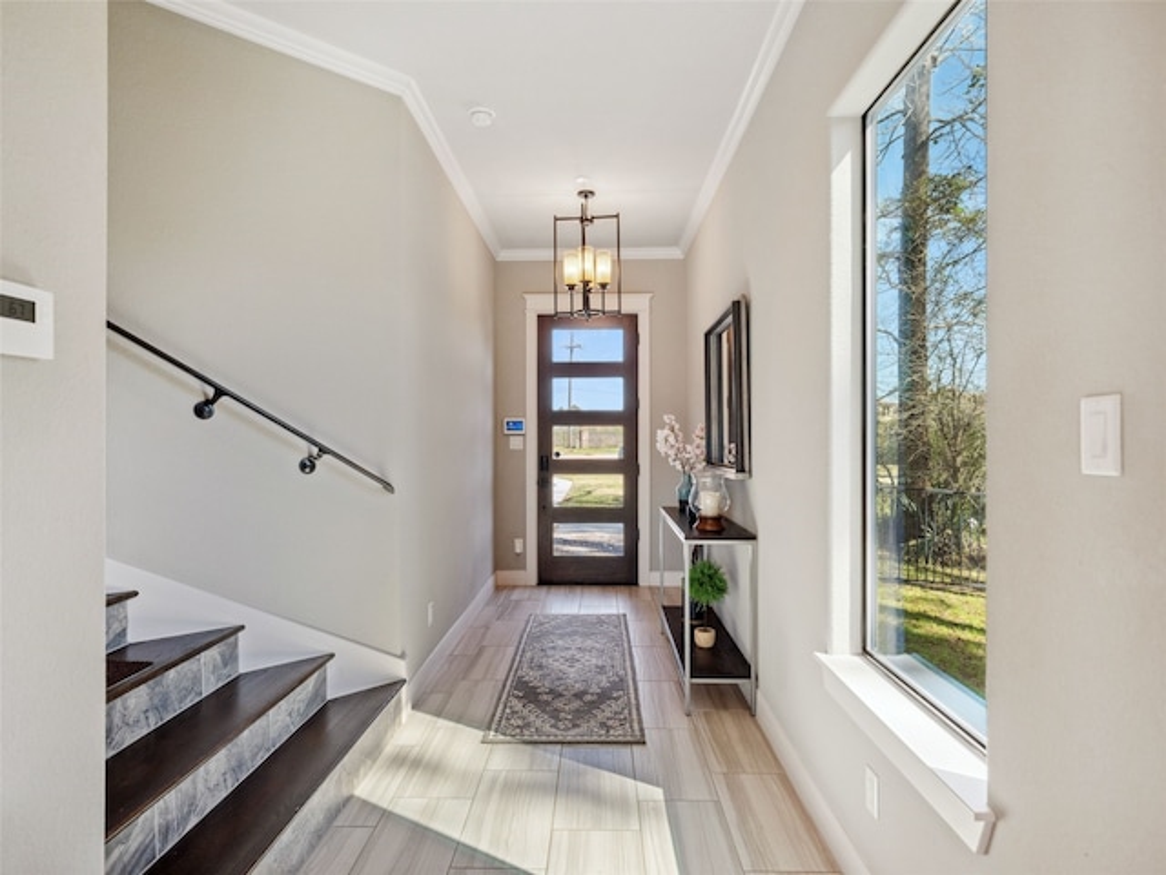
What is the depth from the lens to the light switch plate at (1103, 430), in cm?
87.2
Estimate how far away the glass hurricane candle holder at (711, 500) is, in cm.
319.5
